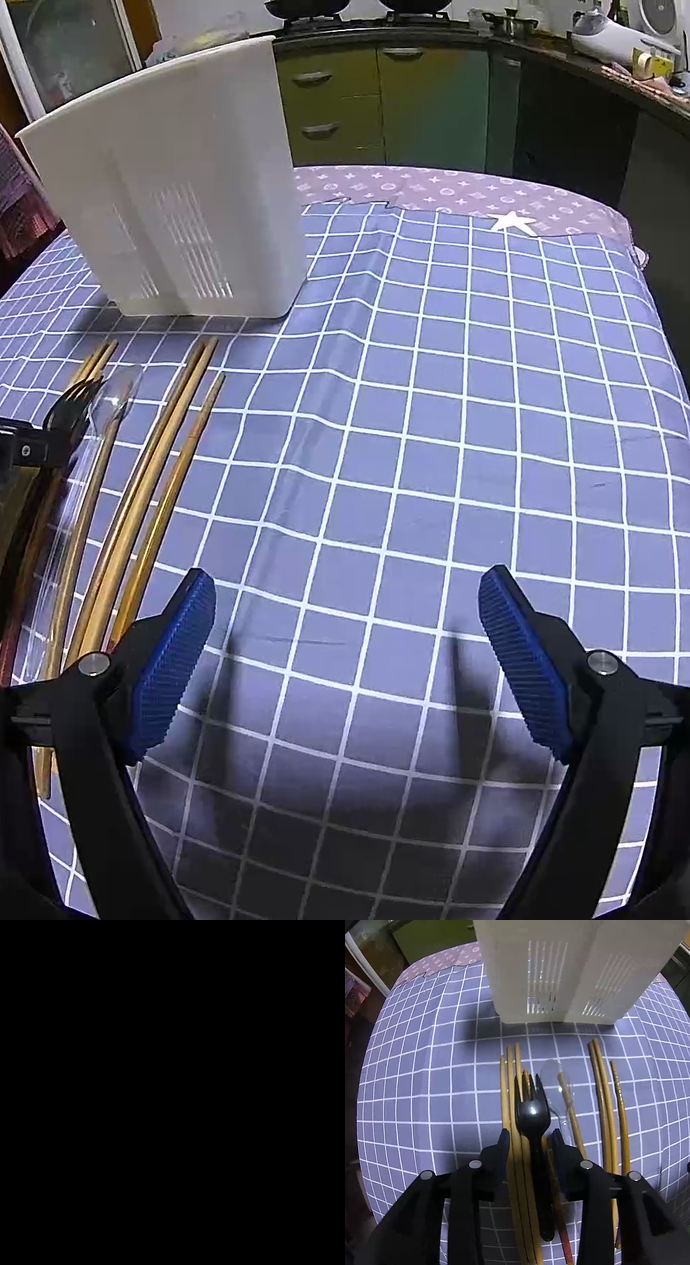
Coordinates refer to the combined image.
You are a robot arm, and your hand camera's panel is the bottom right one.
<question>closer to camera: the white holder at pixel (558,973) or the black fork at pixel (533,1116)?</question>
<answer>The white holder</answer>
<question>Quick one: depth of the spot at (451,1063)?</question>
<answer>15.4 centimetres</answer>
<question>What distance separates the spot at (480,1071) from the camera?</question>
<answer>15.1 centimetres</answer>
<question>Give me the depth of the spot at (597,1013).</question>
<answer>13.5 centimetres</answer>
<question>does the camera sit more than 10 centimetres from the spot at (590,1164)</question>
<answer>No</answer>
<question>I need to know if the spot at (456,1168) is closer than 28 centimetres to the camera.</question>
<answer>Yes</answer>
